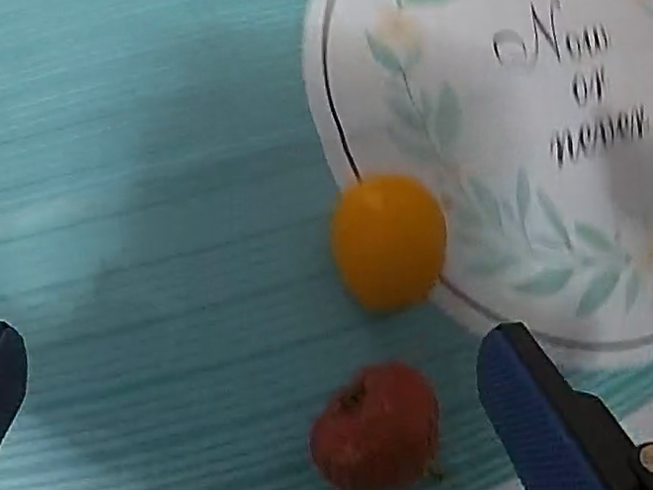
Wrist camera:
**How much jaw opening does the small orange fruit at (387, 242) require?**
Something like 3.1cm.

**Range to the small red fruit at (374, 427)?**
I'd estimate 12.8cm.

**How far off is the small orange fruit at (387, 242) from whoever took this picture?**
It's roughly 14.8cm from the lens.

